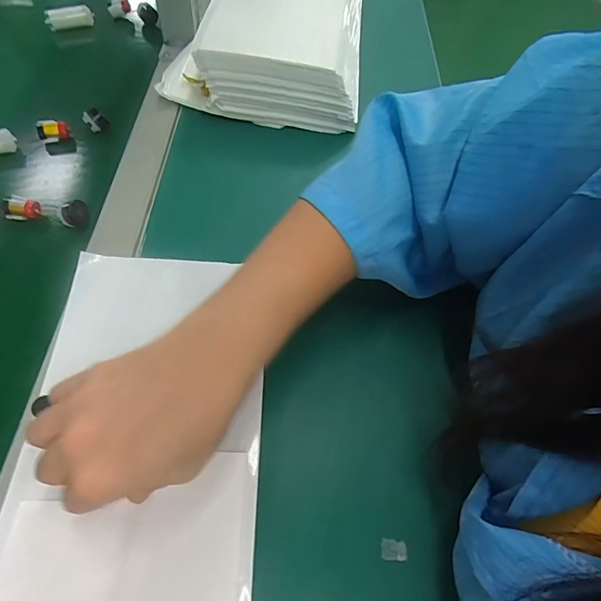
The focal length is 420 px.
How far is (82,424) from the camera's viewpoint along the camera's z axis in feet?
0.64

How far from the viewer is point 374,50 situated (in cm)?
84.0

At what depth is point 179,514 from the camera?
0.26 m

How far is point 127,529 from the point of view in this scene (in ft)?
0.81

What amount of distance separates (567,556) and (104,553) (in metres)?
0.24

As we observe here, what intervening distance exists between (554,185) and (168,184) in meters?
0.35

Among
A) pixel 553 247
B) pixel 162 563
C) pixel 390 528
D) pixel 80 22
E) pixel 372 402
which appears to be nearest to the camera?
pixel 553 247

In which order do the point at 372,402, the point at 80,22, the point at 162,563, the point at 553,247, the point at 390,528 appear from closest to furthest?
the point at 553,247 < the point at 162,563 < the point at 390,528 < the point at 372,402 < the point at 80,22

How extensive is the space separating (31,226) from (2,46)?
17.38 inches

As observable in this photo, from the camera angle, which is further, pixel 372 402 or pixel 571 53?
pixel 372 402

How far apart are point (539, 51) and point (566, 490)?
229 mm

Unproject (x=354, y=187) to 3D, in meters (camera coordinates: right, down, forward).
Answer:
(0.032, -0.067, 0.248)

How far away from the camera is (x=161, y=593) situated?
23.6 centimetres

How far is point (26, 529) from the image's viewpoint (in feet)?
0.79

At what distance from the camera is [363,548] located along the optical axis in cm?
29.0

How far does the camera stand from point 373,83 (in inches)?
34.94

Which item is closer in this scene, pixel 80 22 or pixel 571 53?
pixel 571 53

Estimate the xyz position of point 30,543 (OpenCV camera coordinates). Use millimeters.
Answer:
(-155, 139, 237)

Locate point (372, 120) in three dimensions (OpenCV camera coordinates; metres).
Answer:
(0.046, -0.115, 0.268)

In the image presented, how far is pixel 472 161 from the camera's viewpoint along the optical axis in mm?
231

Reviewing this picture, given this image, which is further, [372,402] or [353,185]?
[372,402]

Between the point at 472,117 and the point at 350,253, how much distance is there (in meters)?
0.10

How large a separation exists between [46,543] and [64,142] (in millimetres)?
362
